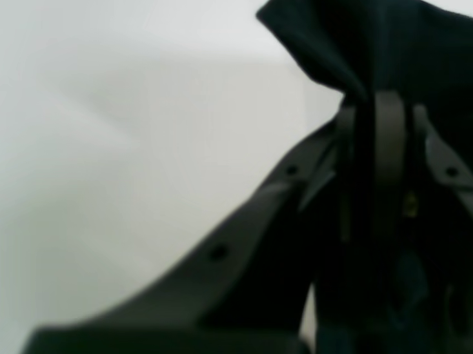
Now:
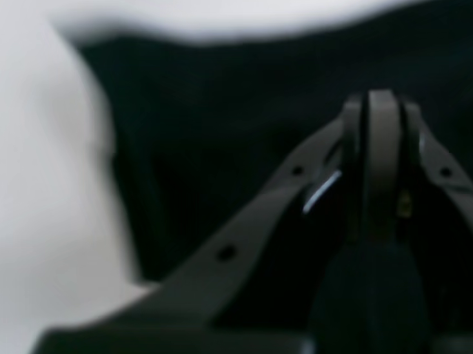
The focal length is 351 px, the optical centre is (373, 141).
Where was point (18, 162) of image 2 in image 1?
[116, 155]
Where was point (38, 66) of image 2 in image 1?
[174, 66]
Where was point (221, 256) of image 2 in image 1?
on the gripper
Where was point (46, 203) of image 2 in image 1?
[132, 208]
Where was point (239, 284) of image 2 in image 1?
on the gripper
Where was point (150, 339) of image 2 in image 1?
on the gripper
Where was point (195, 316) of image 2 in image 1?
on the gripper
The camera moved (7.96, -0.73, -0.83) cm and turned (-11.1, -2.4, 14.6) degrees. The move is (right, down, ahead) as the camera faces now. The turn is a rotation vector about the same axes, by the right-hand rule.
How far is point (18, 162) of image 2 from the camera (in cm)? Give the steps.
Match in image 1: (116, 155)
Lens distortion: too large to triangulate
Estimated depth: about 20.1 cm
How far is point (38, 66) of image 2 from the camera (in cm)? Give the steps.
Match in image 1: (174, 66)
Lens distortion: too large to triangulate
Estimated depth: about 20.3 cm
